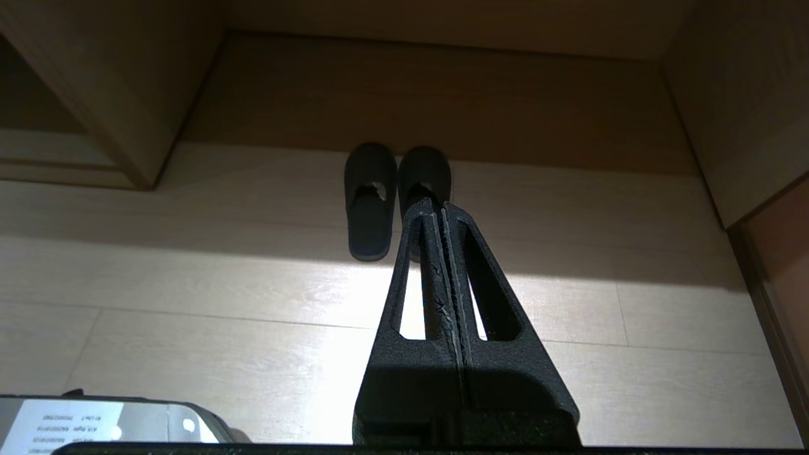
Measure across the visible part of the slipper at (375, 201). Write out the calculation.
Real span ≈ 9.7 cm
Edges: (346, 201), (394, 201)
Span in pixels = 394 − 346 = 48 px
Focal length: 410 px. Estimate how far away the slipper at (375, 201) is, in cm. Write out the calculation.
Depth = focal length × real span / span in pixels = 410 × 9.7 / 48 = 82.9 cm
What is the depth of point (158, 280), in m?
0.736
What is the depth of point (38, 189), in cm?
82.4
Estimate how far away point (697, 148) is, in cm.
91.0
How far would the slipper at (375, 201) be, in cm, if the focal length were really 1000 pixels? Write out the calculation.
Depth = focal length × real span / span in pixels = 1000 × 9.7 / 48 = 202.1 cm
